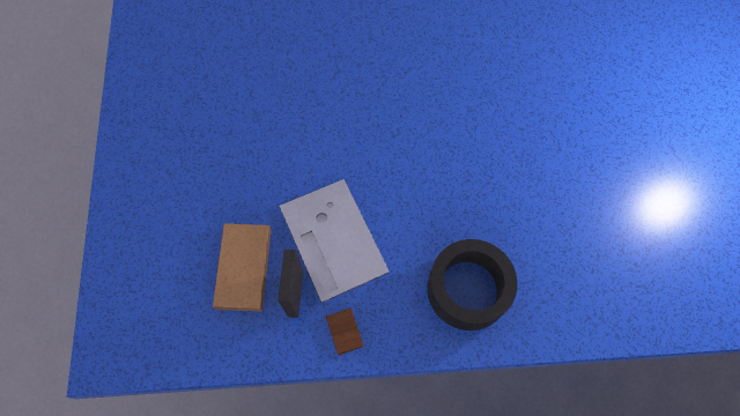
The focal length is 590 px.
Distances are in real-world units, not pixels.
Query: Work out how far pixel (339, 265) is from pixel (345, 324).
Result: 7.9 cm
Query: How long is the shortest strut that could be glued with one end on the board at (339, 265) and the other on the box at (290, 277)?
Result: 0.5 cm
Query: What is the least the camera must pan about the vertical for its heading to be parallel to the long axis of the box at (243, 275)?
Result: 2 deg
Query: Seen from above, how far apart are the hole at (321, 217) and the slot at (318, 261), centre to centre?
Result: 6.2 cm
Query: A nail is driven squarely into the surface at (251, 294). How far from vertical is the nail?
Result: 0 deg
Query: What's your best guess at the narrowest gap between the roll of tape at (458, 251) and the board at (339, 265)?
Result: 5.2 cm
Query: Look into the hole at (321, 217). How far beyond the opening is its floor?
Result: 0.6 cm
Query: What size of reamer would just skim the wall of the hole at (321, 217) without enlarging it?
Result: 1.5 cm
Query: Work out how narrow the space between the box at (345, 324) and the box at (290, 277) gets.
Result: 3.5 cm
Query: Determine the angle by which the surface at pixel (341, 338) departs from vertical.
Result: 90 deg
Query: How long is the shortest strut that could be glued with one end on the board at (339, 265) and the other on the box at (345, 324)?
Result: 2.0 cm
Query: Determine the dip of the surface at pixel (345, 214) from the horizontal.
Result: 0 deg
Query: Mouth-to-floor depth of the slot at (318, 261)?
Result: 0.5 cm
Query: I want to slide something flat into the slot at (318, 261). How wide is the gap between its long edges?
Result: 1.7 cm
